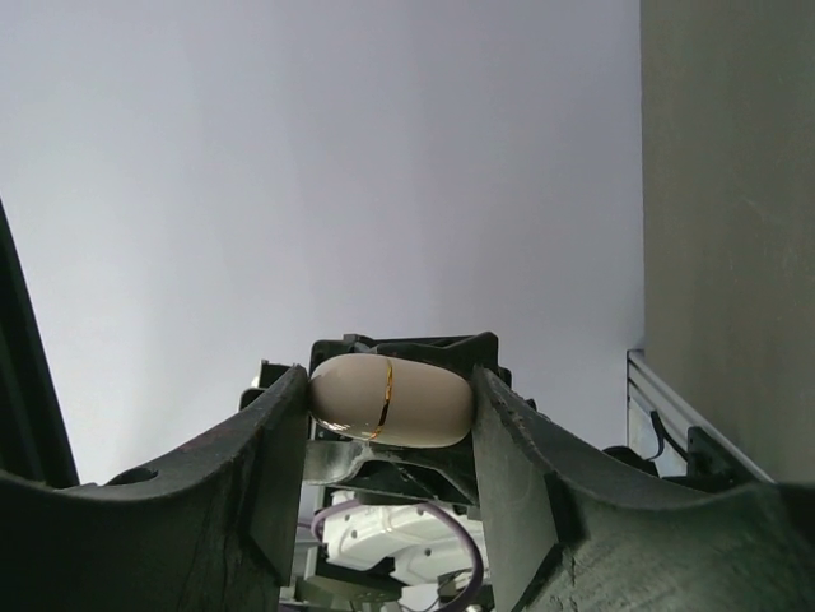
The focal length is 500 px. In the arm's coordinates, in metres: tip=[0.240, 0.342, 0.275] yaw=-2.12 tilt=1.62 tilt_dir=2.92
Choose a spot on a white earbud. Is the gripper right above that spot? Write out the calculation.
White earbud: pixel (377, 398)
Where the gripper would land: right of the image
Offset right in the image ≈ -0.019 m
Offset up in the image ≈ 0.010 m
Image right, in the arm's axes = (cos(yaw), sin(yaw)) = (cos(-2.12), sin(-2.12)) = (-0.522, -0.853)
Image up, in the arm's axes = (-sin(yaw), cos(yaw)) = (0.853, -0.522)
Move = offset right * image right + offset up * image up = -0.019 * (-0.522, -0.853) + 0.010 * (0.853, -0.522) = (0.018, 0.011) m
Target = tip + move = (0.240, 0.342) + (0.018, 0.011) = (0.258, 0.353) m
Distance to move = sqrt(0.018^2 + 0.011^2) = 0.021 m
Lined up (within 0.02 m)? 0.021 >= 0.02, so no
